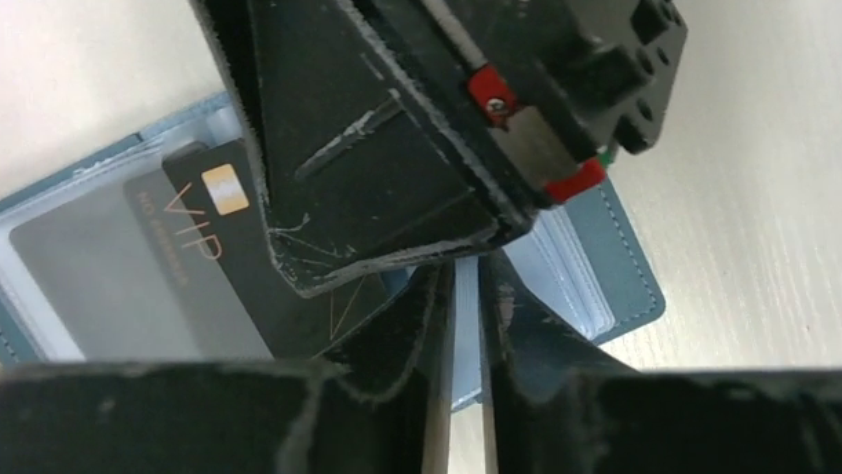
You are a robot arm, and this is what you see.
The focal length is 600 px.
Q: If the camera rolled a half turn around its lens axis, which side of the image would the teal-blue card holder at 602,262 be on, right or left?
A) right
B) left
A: B) left
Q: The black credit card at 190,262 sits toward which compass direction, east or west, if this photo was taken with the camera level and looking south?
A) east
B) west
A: A) east
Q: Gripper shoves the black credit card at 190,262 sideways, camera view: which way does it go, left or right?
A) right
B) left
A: B) left
